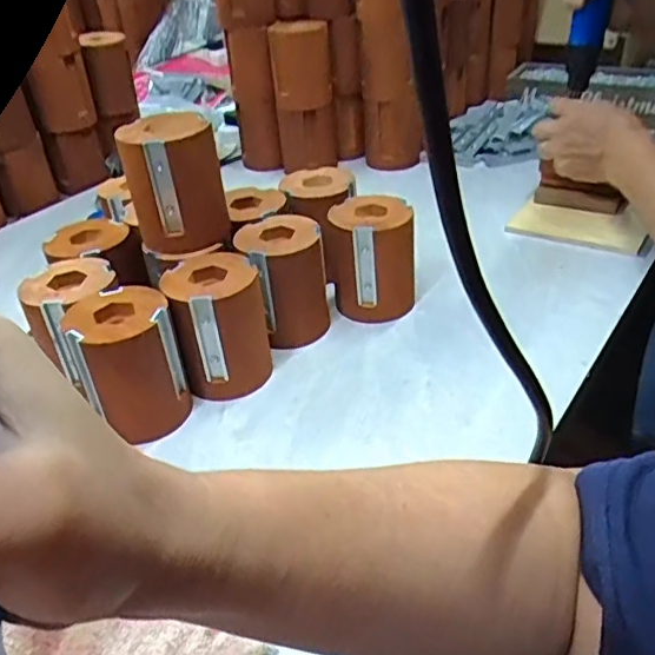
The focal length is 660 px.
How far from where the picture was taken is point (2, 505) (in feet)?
0.378

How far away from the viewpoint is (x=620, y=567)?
0.224m

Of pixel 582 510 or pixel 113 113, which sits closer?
pixel 582 510

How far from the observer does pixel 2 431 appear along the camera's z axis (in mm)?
135

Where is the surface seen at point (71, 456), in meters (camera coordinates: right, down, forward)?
(-0.051, 0.026, 0.133)

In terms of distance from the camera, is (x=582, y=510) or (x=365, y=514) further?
(x=582, y=510)

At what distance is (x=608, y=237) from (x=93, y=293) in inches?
20.87

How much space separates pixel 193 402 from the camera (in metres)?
0.558

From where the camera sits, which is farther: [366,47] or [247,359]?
[366,47]

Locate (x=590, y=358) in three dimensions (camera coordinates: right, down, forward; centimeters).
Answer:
(22.7, 2.7, 57.2)

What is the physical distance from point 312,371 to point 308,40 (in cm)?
46.0

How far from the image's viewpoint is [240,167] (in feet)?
3.368

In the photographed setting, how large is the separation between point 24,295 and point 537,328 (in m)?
0.441

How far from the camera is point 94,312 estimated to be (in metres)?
0.507

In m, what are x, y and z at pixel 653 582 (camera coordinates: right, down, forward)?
(0.105, 0.082, 0.214)

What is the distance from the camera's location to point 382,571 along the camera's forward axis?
7.93 inches

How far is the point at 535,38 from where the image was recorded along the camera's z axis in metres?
1.093

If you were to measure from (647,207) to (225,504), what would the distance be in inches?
25.50

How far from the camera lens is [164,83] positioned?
1.295m

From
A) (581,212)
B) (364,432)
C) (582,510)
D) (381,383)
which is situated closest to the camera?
(582,510)

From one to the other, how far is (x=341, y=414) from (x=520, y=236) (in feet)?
1.142

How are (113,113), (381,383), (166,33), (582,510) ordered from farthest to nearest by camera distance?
1. (166,33)
2. (113,113)
3. (381,383)
4. (582,510)

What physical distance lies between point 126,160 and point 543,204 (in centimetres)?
49.7
